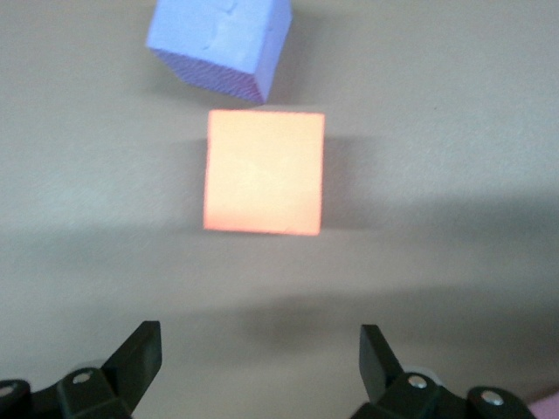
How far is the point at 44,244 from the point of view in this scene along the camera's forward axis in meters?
0.24

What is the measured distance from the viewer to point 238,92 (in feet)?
0.71

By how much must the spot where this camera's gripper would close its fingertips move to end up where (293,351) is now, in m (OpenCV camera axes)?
(0.018, 0.034, 0.070)

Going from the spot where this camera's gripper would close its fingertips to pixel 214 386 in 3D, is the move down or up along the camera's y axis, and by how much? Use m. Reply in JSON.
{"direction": "down", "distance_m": 0.060}

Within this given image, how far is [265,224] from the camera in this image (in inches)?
6.85

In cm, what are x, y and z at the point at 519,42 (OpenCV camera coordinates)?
(15.6, -11.3, 22.1)

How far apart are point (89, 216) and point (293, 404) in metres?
0.20

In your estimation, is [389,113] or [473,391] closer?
[473,391]

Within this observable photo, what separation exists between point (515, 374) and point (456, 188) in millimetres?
132

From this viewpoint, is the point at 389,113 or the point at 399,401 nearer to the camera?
the point at 399,401

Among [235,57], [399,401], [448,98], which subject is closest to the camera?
[399,401]

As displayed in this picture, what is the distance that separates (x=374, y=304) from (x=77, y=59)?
10.54 inches

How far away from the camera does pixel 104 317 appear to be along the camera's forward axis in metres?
0.24

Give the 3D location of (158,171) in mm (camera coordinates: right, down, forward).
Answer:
(-86, -29, 235)

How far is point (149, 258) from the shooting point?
0.778 feet

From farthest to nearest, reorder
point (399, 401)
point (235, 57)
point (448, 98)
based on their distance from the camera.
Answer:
1. point (448, 98)
2. point (235, 57)
3. point (399, 401)

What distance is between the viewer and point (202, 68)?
0.19 metres

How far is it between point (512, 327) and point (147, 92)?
0.30 m

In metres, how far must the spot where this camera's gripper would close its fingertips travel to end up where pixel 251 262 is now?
0.08

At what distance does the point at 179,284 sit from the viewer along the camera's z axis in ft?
0.78

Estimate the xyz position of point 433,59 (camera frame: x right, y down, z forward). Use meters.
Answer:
(0.101, -0.102, 0.224)

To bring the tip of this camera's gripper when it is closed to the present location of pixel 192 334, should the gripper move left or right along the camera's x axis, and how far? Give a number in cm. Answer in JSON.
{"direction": "left", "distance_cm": 5.3}

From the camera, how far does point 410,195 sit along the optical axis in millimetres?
227

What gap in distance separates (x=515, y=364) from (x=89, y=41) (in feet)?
1.21

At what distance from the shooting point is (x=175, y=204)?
235 millimetres

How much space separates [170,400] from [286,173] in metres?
0.19

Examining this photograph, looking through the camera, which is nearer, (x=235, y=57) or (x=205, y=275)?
(x=235, y=57)
